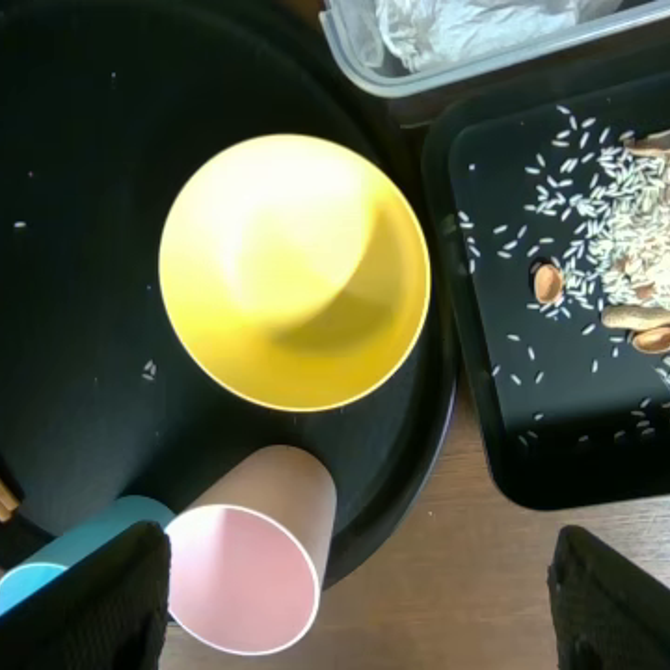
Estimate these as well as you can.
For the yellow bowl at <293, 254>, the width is thirteen centimetres.
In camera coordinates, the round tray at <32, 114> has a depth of thirty-one centimetres.
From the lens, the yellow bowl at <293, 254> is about thirty centimetres away.
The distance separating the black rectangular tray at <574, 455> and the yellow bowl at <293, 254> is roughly seventeen centimetres.
